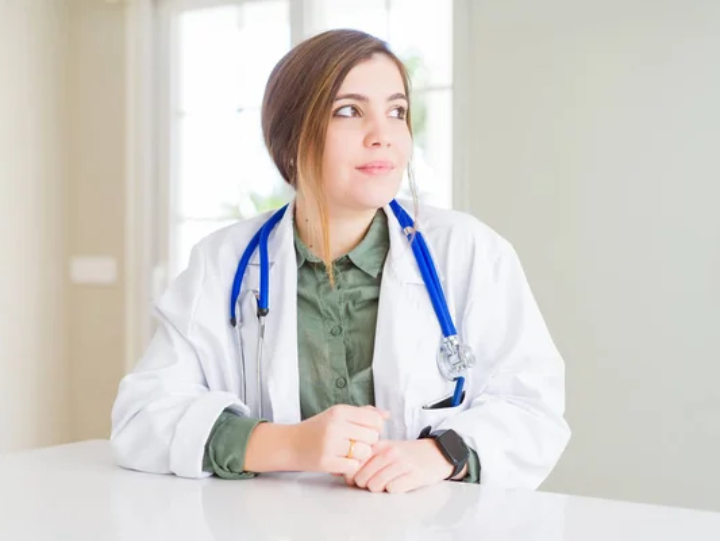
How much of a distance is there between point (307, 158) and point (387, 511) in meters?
0.60

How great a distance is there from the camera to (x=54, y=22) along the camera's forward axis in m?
3.74

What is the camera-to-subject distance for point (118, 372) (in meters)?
3.74

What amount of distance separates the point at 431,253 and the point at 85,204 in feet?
8.90

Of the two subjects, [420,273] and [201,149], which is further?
[201,149]

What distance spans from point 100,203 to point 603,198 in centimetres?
216

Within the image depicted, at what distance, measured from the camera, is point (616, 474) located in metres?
2.68

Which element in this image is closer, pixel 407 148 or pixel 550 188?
pixel 407 148

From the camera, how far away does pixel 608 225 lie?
2692 mm

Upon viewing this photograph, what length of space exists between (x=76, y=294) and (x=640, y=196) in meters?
2.44

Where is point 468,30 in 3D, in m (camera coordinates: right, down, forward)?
(0.37, -0.82, 2.96)

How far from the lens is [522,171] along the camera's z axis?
285 cm

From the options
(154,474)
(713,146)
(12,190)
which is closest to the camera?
(154,474)

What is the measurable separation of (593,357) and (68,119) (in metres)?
2.48

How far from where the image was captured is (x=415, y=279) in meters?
1.40

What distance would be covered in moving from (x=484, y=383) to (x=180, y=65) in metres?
2.81

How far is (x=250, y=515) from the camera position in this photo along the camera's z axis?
98 cm

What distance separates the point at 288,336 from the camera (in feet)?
4.51

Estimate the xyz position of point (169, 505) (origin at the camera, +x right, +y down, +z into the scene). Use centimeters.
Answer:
(-23, 28, 104)

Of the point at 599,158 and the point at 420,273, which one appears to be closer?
the point at 420,273

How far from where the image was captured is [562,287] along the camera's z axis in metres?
2.76

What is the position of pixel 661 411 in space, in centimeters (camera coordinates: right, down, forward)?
(91, 43, 261)

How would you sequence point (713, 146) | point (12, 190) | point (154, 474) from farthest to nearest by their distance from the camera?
1. point (12, 190)
2. point (713, 146)
3. point (154, 474)
